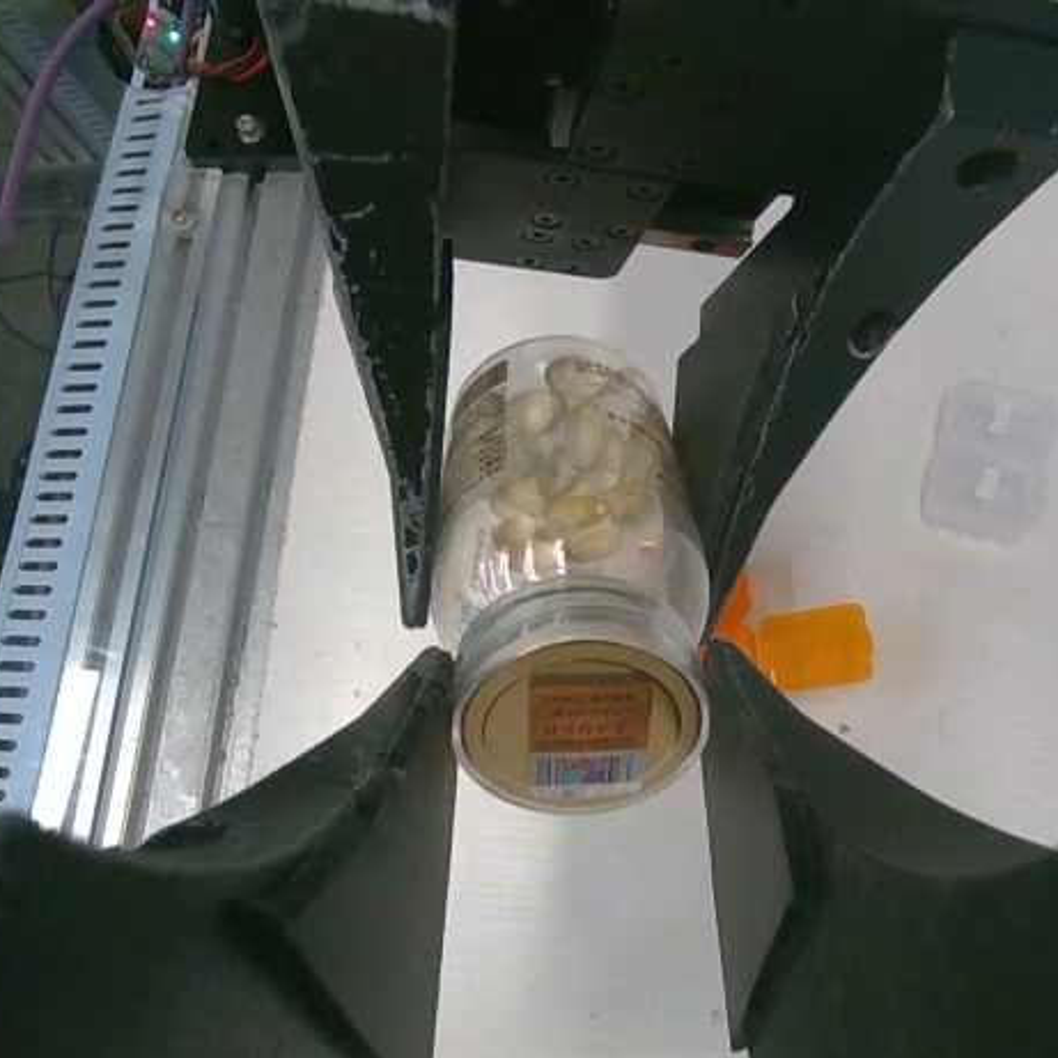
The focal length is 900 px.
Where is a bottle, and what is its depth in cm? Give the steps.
Position in the image: (572, 568)
Edge pixels: (434, 574), (705, 574)
Span in pixels = 705 - 434 = 271 px
Physical span ~ 4.8 cm
Distance = focal length * physical span / span in pixels = 900 * 4.8 / 271 = 15.9 cm
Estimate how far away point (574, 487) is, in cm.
15.6
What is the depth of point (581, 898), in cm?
32.3
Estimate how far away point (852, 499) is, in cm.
36.4
